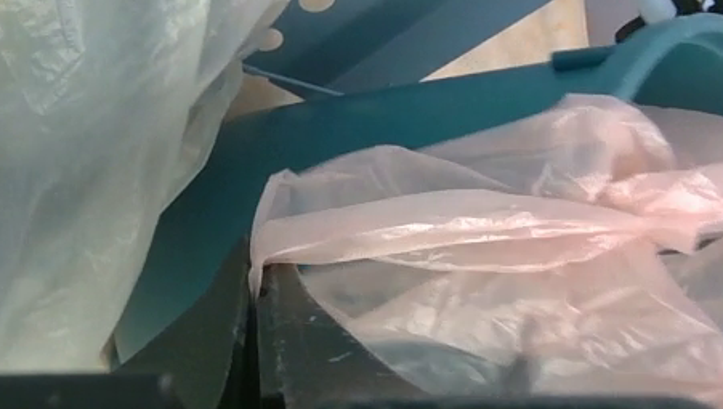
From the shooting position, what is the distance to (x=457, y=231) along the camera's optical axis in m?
0.15

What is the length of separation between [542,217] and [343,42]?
10.85 inches

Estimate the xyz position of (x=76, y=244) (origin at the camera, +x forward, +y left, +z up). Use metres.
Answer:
(0.167, 0.072, -0.010)

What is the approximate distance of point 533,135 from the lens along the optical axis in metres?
0.18

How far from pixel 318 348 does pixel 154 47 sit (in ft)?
0.32

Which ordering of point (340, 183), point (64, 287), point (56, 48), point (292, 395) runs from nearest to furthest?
point (292, 395) < point (56, 48) < point (340, 183) < point (64, 287)

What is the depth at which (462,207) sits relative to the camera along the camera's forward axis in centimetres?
15.3

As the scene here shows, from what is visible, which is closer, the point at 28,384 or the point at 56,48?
the point at 28,384

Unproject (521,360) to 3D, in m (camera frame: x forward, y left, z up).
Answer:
(0.166, -0.035, -0.035)

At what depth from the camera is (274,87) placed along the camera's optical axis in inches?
16.85

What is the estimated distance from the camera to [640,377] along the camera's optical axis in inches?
6.84

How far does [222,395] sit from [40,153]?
94 mm

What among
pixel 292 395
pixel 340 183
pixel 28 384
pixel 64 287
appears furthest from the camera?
pixel 64 287

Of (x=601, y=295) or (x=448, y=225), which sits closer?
(x=448, y=225)

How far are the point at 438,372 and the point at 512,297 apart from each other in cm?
2.4

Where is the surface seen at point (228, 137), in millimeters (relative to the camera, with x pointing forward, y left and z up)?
(327, 64, 32)

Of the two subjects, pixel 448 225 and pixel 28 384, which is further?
pixel 448 225

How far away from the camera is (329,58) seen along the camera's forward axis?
0.42m

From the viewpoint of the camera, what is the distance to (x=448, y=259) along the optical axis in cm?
15.6

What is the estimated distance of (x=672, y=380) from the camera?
176 millimetres

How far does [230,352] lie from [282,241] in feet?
0.17

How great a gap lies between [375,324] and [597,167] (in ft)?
0.23

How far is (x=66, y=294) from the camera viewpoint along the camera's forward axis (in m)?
0.18
